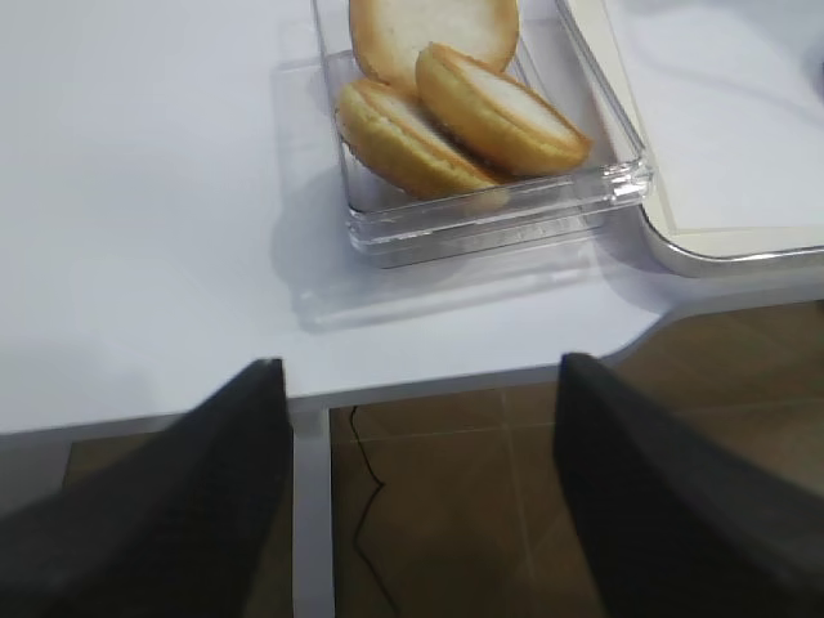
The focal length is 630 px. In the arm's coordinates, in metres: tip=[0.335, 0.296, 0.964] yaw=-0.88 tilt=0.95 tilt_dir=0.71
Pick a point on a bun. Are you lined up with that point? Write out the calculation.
Bun: at (498, 119)
Spot straight below the gripper: (426, 559)
Gap right in the image ≈ 0.036 m
Gap up in the image ≈ 0.166 m
Image right, in the arm's axes = (cos(yaw), sin(yaw)) = (cos(-0.88), sin(-0.88)) = (0.637, -0.771)
Image up, in the arm's axes = (-sin(yaw), cos(yaw)) = (0.771, 0.637)
Move = gap right * image right + gap up * image up = 0.036 * (0.637, -0.771) + 0.166 * (0.771, 0.637) = (0.151, 0.078) m
Goal = tip + move = (0.335, 0.296) + (0.151, 0.078) = (0.486, 0.374) m
Length of the move = sqrt(0.151^2 + 0.078^2) = 0.170 m
Lined up (within 0.02 m)? 0.170 >= 0.02, so no
